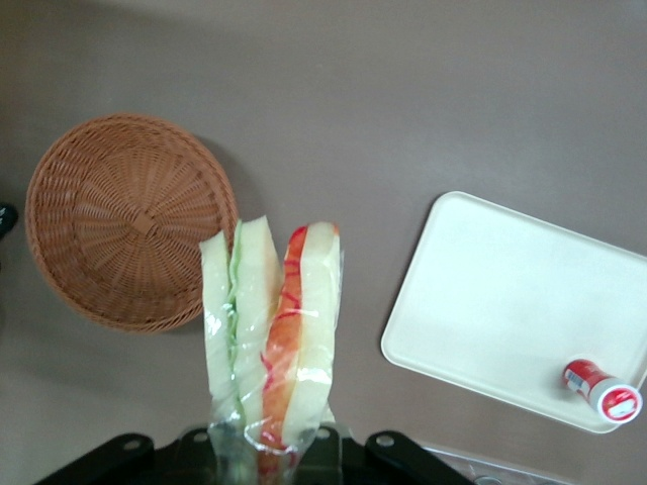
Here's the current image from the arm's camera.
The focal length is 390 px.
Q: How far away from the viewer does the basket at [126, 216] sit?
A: 55.6 centimetres.
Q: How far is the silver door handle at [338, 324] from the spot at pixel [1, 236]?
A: This photo doesn't show any silver door handle.
